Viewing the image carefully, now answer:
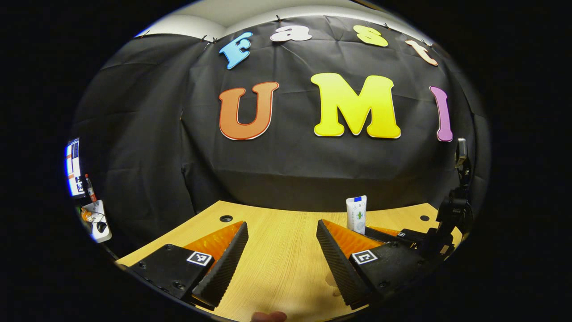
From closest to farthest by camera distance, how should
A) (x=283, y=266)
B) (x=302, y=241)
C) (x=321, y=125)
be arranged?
(x=283, y=266)
(x=302, y=241)
(x=321, y=125)

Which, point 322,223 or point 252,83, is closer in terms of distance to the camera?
point 322,223

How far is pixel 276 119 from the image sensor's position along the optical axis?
477 millimetres

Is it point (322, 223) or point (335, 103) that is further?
point (335, 103)

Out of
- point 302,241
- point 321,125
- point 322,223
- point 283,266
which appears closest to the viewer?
point 322,223

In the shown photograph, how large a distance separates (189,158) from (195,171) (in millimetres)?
73

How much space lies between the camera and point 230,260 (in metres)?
0.077

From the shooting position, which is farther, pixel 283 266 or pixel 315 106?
pixel 315 106

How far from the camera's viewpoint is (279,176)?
476mm

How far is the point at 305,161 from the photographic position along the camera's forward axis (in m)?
0.455

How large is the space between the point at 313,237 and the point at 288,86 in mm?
585

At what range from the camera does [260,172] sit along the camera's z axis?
1.607ft

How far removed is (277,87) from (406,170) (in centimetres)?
59.8

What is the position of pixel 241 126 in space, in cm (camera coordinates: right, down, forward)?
(-16.5, -15.5, 50.4)

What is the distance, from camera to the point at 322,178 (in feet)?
1.459

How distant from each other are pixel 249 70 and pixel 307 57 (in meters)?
0.270

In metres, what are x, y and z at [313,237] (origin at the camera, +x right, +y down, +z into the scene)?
(0.080, 0.239, 0.342)

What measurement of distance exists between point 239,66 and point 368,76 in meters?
0.581

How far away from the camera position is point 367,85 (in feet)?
1.235

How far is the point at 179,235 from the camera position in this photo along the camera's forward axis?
0.933 feet

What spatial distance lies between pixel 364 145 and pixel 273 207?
0.414m

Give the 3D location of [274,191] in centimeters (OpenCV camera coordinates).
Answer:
(-4.1, 11.6, 49.5)

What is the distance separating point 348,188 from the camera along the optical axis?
43.2 cm
